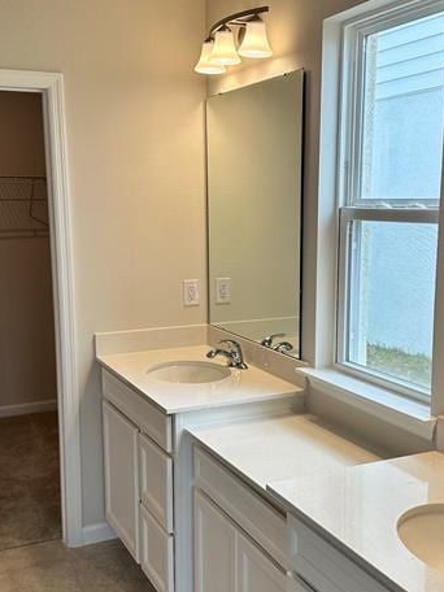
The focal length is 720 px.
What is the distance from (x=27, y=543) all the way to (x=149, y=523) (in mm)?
913

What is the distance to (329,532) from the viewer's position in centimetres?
148

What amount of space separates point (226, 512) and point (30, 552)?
1.48 meters

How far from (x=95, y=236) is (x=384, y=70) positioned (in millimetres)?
1455

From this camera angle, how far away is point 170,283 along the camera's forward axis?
3.34m

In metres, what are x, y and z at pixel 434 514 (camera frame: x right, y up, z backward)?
(0.49, -0.50, -1.61)

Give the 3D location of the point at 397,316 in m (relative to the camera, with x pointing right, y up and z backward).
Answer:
(0.56, -0.06, -2.25)

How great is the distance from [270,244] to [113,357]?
90 cm

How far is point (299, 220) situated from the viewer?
2584 millimetres

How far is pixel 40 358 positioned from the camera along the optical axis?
17.5ft

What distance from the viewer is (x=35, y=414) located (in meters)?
5.30

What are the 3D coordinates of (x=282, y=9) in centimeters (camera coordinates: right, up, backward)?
(22, 103, -263)

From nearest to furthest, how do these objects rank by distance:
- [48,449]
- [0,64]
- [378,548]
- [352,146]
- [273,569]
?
[378,548], [273,569], [352,146], [0,64], [48,449]

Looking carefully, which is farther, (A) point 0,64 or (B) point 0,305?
(B) point 0,305

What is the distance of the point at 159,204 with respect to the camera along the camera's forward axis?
3.27 metres

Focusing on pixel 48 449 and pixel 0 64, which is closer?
pixel 0 64

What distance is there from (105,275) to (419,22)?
1.70 m

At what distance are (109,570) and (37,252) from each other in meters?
2.76

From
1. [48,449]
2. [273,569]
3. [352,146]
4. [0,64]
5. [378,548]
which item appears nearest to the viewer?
[378,548]

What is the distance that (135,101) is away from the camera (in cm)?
318

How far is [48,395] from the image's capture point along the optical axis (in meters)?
5.39

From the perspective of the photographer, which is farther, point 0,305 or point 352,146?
point 0,305

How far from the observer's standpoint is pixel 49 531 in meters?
3.43
